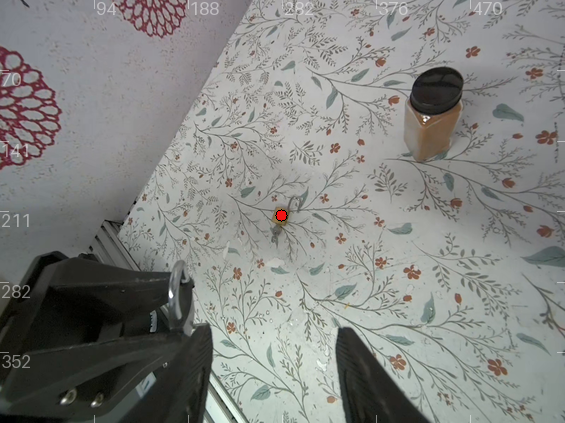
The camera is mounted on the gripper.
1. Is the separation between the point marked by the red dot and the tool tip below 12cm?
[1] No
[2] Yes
[1] No
